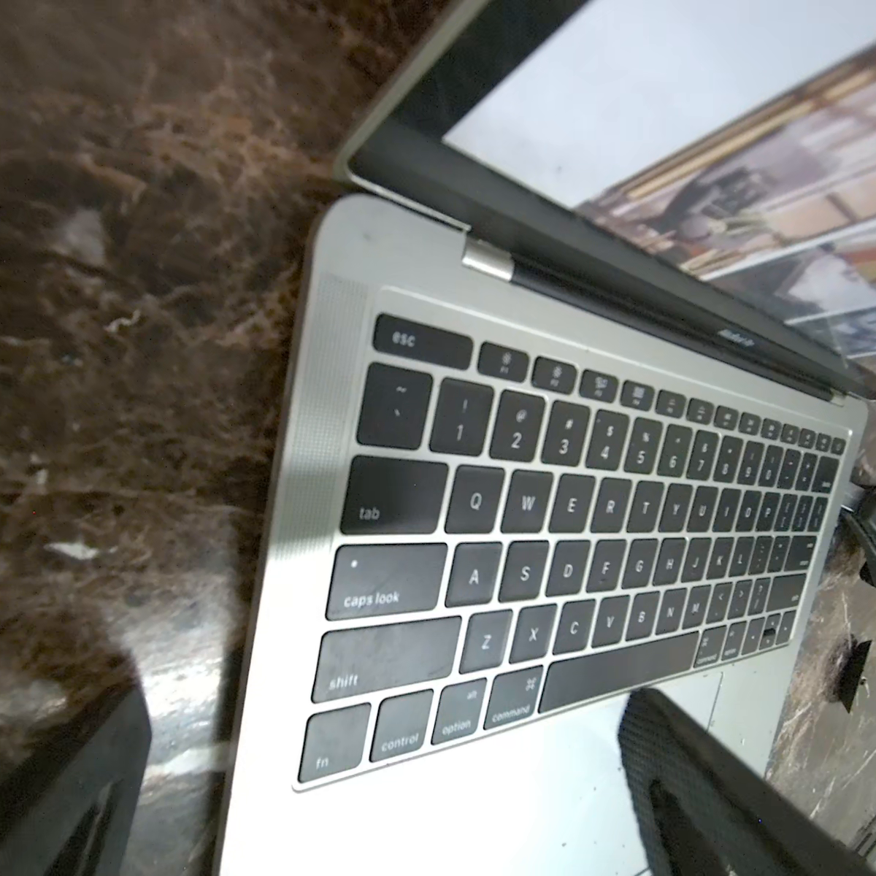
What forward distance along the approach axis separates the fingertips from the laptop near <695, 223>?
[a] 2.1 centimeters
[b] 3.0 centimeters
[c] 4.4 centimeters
c
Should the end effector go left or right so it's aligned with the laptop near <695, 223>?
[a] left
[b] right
b
